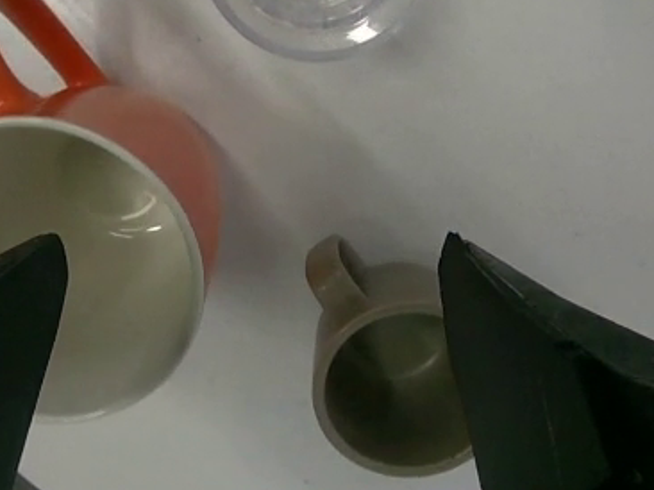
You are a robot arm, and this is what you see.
Question: how far left or right do the fingers have to go to be in line with the orange mug at pixel (72, 179)
In meters, please. No need to be exact. Tell me briefly.
Answer: Probably 0.07 meters to the left.

